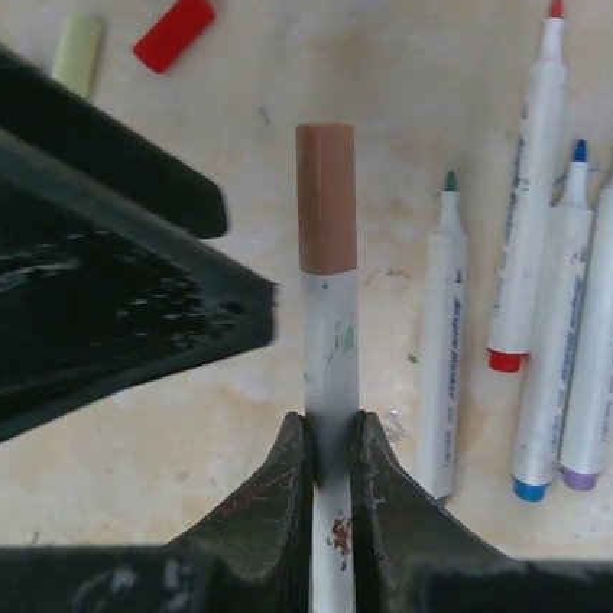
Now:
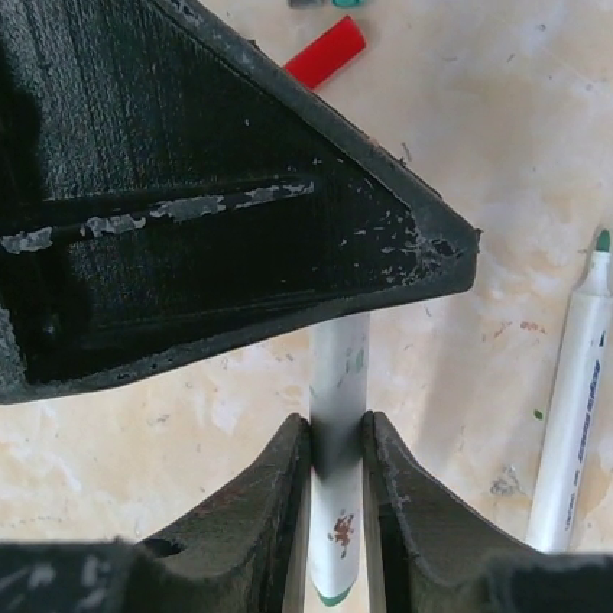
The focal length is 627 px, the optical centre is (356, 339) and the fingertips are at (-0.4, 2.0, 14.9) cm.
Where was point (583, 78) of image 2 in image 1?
[418, 27]
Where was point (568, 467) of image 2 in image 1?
[440, 405]
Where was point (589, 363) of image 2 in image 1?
[447, 301]
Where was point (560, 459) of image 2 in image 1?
[431, 397]
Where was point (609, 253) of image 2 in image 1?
[457, 193]
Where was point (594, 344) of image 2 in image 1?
[451, 282]
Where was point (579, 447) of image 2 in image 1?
[448, 384]
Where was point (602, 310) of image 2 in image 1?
[454, 248]
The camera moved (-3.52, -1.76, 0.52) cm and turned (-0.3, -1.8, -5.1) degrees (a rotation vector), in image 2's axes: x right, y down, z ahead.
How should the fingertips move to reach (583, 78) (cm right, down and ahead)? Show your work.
Match in image 1: (418, 27)
Lens distortion: small
With the camera's turn undone = (418, 27) rotated by (0.3, 1.8, 5.1) degrees = (466, 29)
Disparity in x = 466 − 583 = -117 px
Pixels from centre = 466 − 356 = 110 px
Depth = (focal length × move right − pixels from centre × move ahead) / disparity = (627 × (-3.52) − 110 × 0.52) / (-117) = (-2207.04 − 57.2) / (-117) = -2264.24 / (-117) = 19.4 cm
Right of the camera = (x − centre x) × depth / focal length = (583 − 356) × 19.4 / 627 = 7.0 cm
Down from the camera = (y − centre y) × depth / focal length = (78 − 339) × 19.4 / 627 = -8.1 cm
Offset = (right, down, depth) − fingertips = (7.0, -8.1, 19.4) − (-0.4, 2.0, 14.9) = (7.4, -10.1, 4.5) cm
Would closing now pinch that exact spot? no
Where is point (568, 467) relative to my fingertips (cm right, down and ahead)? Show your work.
Match in image 1: (440, 405)
Lens distortion: small
With the camera's turn undone = (440, 405) rotated by (0.3, 1.8, 5.1) degrees = (454, 410)
Disparity in x = 454 − 568 = -114 px
Pixels from centre = 454 − 356 = 98 px
Depth = (focal length × move right − pixels from centre × move ahead) / disparity = (627 × (-3.52) − 98 × 0.52) / (-114) = (-2207.04 − 50.96) / (-114) = -2258 / (-114) = 19.8 cm
Right of the camera = (x − centre x) × depth / focal length = (568 − 356) × 19.8 / 627 = 6.7 cm
Down from the camera = (y − centre y) × depth / focal length = (467 − 339) × 19.8 / 627 = 4.0 cm
Offset = (right, down, depth) − fingertips = (6.7, 4.0, 19.8) − (-0.4, 2.0, 14.9) = (7.1, 2.0, 4.9) cm
Would closing now pinch that exact spot? no
